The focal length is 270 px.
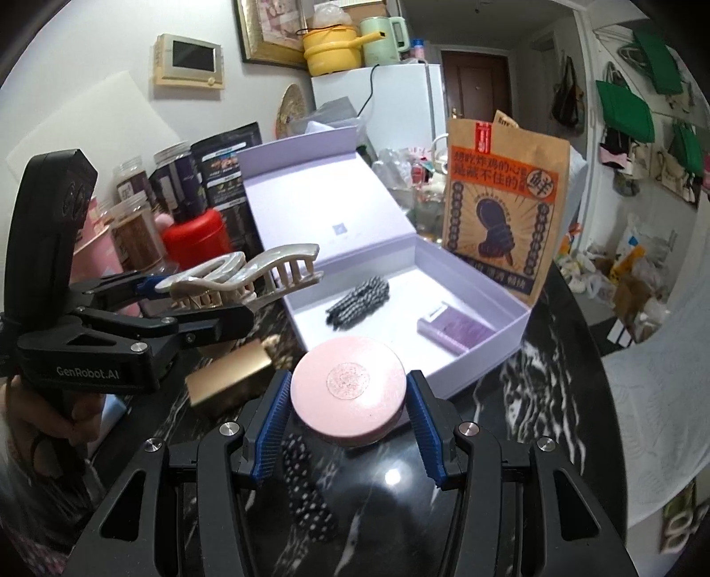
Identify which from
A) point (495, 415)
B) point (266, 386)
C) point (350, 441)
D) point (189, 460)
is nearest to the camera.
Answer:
point (189, 460)

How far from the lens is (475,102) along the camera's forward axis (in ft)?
8.549

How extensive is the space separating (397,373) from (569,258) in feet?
6.785

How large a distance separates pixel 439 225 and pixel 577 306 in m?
0.283

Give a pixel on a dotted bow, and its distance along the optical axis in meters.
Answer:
(306, 483), 0.200 meters

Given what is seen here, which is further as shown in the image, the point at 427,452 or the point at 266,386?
the point at 266,386

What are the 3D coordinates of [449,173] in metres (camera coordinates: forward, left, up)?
(0.303, -0.127, 0.164)

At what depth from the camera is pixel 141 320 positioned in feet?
0.315

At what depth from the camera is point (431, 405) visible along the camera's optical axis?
0.090m

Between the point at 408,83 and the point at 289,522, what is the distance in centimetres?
119.2

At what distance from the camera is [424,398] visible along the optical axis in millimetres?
94

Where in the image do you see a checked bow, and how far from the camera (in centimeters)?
(359,299), 35.1 centimeters

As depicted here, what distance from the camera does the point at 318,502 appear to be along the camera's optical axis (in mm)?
184

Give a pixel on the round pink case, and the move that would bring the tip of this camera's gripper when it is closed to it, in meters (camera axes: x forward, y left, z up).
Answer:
[349, 389], offset (-0.022, 0.001, 0.002)

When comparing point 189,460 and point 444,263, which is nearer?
point 189,460

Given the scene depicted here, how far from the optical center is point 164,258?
0.319m

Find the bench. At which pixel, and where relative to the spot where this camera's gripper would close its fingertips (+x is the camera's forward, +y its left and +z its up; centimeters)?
(554,400), offset (8.5, -21.4, -6.6)

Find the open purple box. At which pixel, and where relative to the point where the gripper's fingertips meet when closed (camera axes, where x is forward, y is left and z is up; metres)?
(484,351), offset (0.103, -0.125, -0.009)

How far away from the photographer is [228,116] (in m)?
0.588

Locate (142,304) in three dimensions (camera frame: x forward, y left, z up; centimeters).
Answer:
(29.7, 28.4, -0.2)

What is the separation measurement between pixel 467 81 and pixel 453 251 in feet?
12.379

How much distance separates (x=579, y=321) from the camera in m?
0.287
